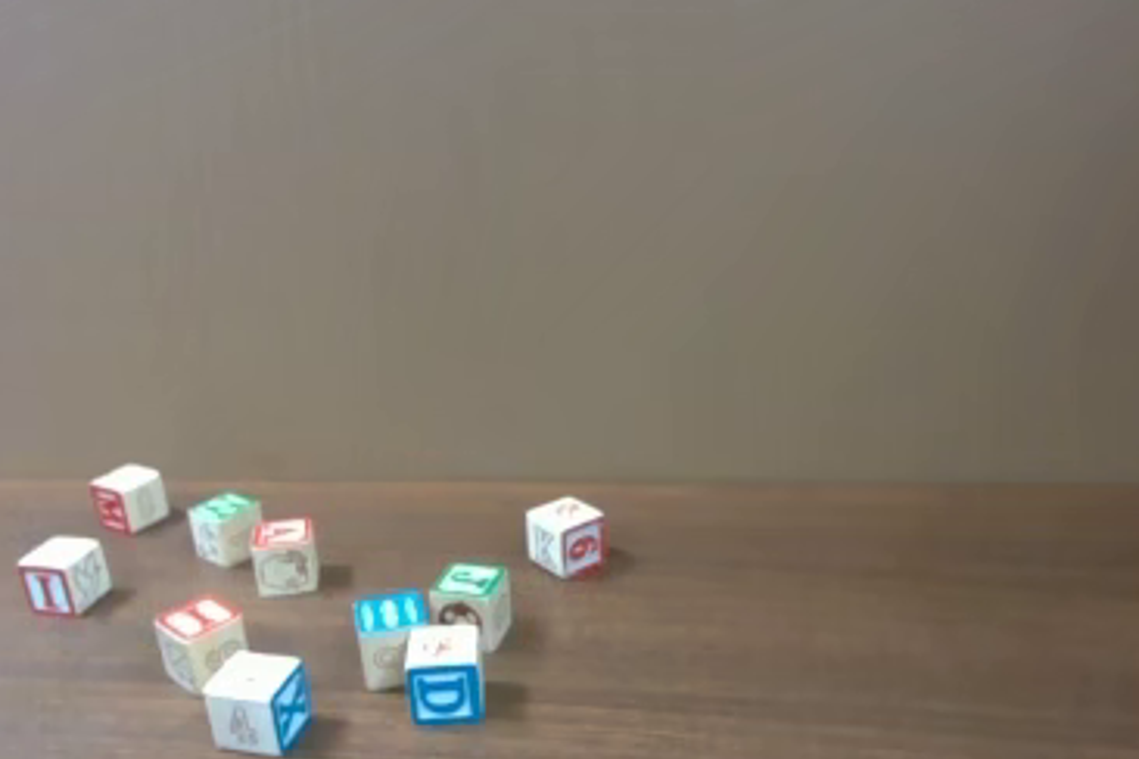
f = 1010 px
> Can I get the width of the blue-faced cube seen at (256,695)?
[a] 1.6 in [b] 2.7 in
a
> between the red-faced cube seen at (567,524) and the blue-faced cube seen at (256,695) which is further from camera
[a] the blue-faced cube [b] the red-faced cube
b
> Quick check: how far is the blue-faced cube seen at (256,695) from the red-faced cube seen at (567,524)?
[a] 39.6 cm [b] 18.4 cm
b
